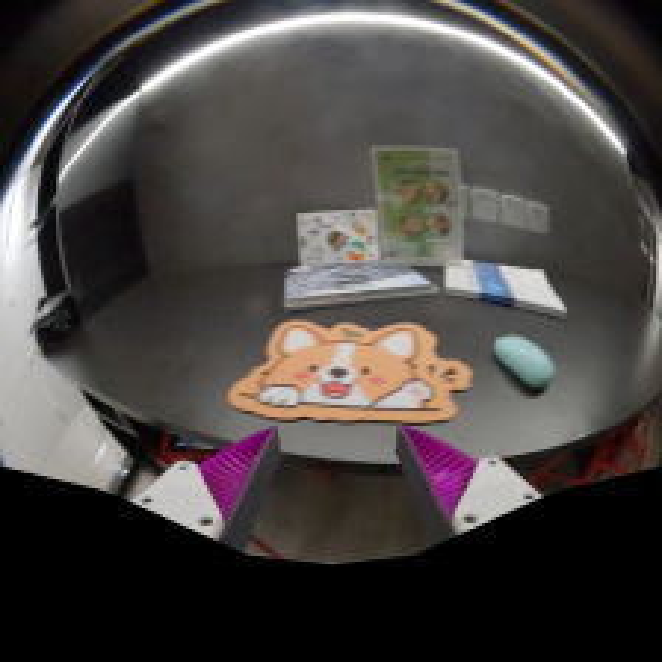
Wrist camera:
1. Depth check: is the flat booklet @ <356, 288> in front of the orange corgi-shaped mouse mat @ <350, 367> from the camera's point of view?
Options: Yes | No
No
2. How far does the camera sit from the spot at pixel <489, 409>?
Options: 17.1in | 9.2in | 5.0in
9.2in
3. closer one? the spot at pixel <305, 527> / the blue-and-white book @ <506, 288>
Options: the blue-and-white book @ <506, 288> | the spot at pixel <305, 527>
the blue-and-white book @ <506, 288>
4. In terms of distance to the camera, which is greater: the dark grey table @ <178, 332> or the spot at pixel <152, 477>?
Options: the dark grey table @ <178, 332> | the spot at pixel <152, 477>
the spot at pixel <152, 477>
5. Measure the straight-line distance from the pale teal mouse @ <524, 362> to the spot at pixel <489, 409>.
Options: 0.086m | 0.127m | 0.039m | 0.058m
0.086m
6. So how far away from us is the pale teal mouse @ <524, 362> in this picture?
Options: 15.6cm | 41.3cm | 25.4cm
25.4cm
